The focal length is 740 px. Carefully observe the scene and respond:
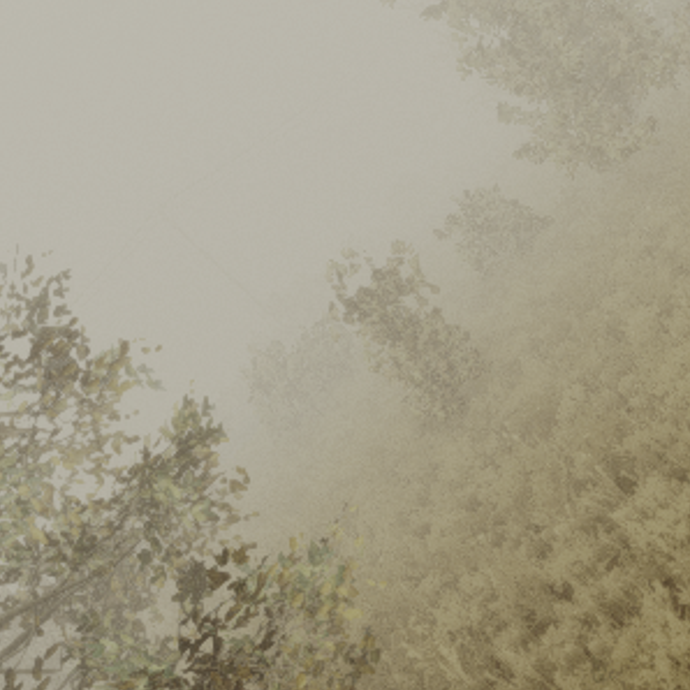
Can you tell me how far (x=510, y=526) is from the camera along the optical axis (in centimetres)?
805

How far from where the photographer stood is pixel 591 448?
24.0 feet

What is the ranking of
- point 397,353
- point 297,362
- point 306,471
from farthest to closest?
1. point 297,362
2. point 306,471
3. point 397,353

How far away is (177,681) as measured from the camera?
5.57 meters

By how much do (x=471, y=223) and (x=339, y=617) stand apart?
1141 centimetres

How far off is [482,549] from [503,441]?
2511 mm

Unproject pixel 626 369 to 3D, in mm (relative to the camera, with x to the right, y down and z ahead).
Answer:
(3411, 294, 8686)

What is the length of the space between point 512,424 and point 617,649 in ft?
17.8

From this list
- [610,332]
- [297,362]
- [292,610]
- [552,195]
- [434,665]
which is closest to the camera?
[292,610]

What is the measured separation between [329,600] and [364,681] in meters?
2.23

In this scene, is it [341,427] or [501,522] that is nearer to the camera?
[501,522]

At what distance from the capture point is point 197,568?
7192 mm

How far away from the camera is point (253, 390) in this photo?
910 inches

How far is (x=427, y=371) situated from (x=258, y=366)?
35.4 ft

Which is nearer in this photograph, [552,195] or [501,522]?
[501,522]

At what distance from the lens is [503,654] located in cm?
629

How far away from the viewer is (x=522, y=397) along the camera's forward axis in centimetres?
963

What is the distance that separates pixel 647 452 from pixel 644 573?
1.25 m

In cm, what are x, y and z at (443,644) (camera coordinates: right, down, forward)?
(87, 257, 635)

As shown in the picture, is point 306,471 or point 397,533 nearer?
point 397,533

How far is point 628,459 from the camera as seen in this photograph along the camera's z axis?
712 centimetres
